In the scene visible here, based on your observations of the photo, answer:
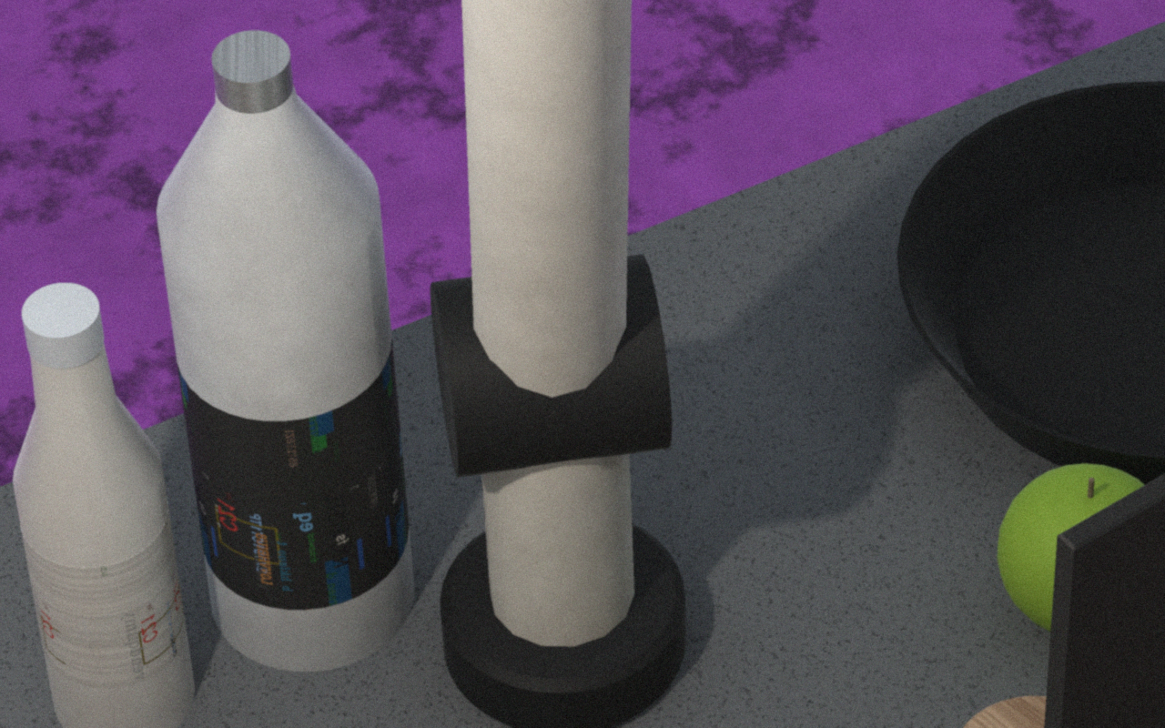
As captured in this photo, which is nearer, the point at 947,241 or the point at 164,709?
the point at 164,709

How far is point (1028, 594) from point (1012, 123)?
0.937 ft

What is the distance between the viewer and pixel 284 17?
3569 millimetres

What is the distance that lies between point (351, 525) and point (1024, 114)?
41.4cm

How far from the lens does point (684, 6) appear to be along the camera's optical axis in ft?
11.687

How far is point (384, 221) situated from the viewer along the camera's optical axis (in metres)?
3.398

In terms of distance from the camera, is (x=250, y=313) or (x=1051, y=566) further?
(x=1051, y=566)

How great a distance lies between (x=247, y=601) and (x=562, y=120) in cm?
36.7

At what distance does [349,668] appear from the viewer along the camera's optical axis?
1871 mm

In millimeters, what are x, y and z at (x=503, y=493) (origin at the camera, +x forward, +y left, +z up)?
(1774, 32, -52)

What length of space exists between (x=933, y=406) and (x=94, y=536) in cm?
41.6

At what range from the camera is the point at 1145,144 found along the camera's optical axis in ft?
6.731

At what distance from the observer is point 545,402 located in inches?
67.54

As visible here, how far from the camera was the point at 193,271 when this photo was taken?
171.3 centimetres

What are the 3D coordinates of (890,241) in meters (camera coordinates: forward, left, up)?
(2.042, -0.143, 0.057)

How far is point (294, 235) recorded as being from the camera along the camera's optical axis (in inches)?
66.94

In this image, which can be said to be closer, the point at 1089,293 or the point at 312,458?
the point at 312,458
